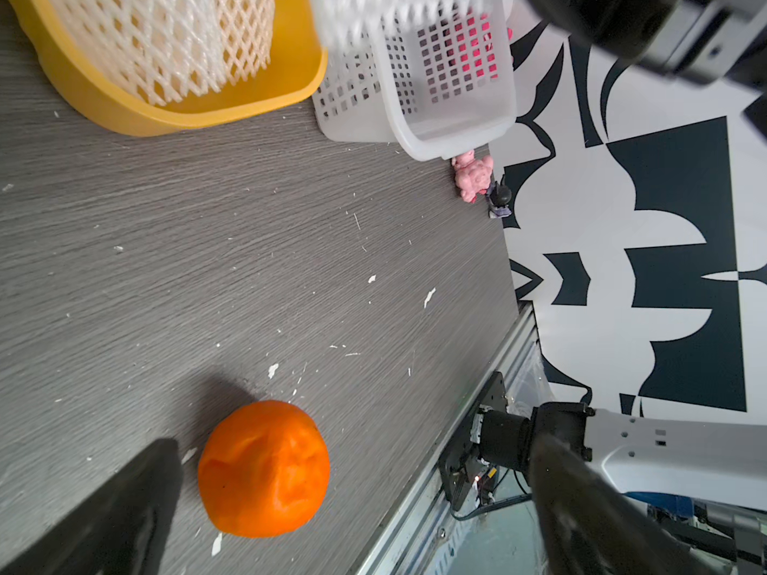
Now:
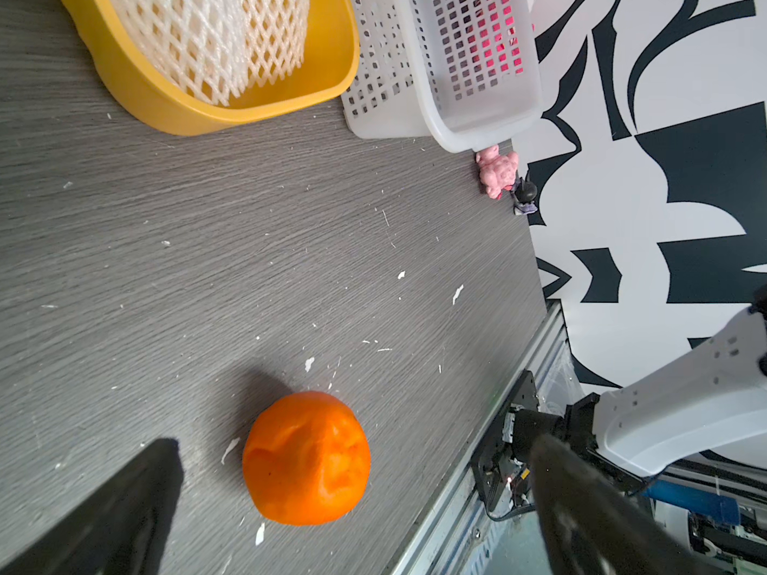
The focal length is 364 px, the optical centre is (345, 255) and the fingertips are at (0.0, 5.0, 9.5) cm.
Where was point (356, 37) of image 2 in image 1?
[323, 40]
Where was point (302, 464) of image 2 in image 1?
[257, 477]
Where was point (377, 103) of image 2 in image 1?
[348, 107]
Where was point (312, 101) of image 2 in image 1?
[279, 104]
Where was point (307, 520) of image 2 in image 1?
[261, 533]
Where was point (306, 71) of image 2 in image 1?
[272, 73]
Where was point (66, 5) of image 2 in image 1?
out of view
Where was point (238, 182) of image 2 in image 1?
[199, 184]
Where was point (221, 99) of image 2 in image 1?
[180, 101]
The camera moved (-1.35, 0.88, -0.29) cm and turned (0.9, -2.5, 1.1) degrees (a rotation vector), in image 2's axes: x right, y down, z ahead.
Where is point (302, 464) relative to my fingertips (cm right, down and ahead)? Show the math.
Match in image 1: (257, 477)
Lens distortion: small
With the camera's turn undone = (257, 477) rotated by (-0.9, 2.5, -1.1) degrees = (277, 484)
Shift in x = 277 − 302 = -25 px
Pixels from centre = 277 − 345 = -68 px
Depth = (focal length × move right − pixels from centre × move ahead) ÷ shift = (364 × (-1.35) − (-68) × (-0.29)) ÷ (-25) = (-491.4 − 19.72) ÷ (-25) = -511.12 ÷ (-25) = 20.4 cm
Right of the camera ≈ -2.4 cm
Down from the camera ≈ 11.0 cm
Offset = (right, down, depth) − fingertips = (-2.4, 11.0, 20.4) − (0.0, 5.0, 9.5) = (-2.4, 6.0, 10.9) cm
Between the fingers? no
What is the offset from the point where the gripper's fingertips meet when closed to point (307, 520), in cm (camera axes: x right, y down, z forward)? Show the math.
Match in image 1: (261, 533)
Lens distortion: small
With the camera's turn undone = (261, 533) rotated by (-0.9, 2.5, -1.1) degrees = (282, 541)
Shift in x = 282 − 307 = -25 px
Pixels from centre = 282 − 345 = -63 px
Depth = (focal length × move right − pixels from centre × move ahead) ÷ shift = (364 × (-1.35) − (-63) × (-0.29)) ÷ (-25) = (-491.4 − 18.27) ÷ (-25) = -509.67 ÷ (-25) = 20.4 cm
Right of the camera ≈ -2.2 cm
Down from the camera ≈ 14.0 cm
Offset = (right, down, depth) − fingertips = (-2.2, 14.0, 20.4) − (0.0, 5.0, 9.5) = (-2.2, 9.0, 10.9) cm
Between the fingers? no
